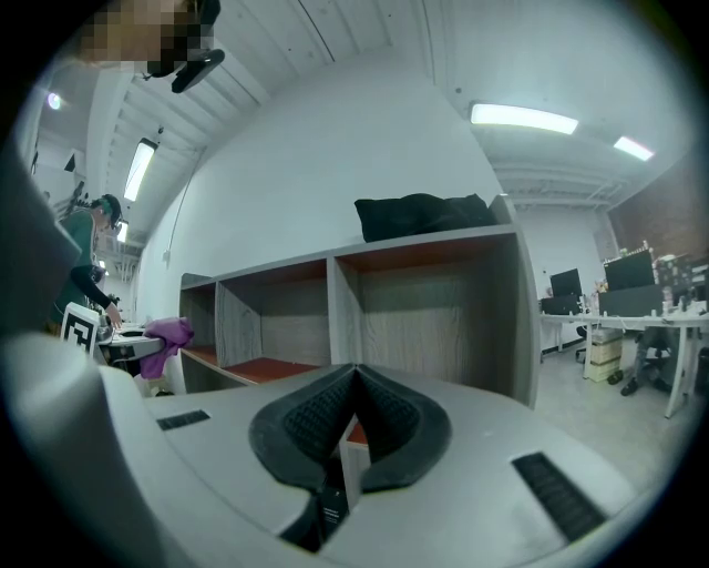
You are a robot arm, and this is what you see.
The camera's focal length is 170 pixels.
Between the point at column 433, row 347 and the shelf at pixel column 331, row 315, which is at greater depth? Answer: point at column 433, row 347
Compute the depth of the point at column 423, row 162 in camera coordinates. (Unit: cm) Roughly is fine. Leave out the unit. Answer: 35
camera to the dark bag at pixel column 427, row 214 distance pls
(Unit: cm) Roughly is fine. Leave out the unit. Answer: 23
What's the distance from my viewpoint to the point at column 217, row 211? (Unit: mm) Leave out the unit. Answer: 667
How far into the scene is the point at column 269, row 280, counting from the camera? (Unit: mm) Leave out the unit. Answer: 370
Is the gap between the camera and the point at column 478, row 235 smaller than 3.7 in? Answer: No
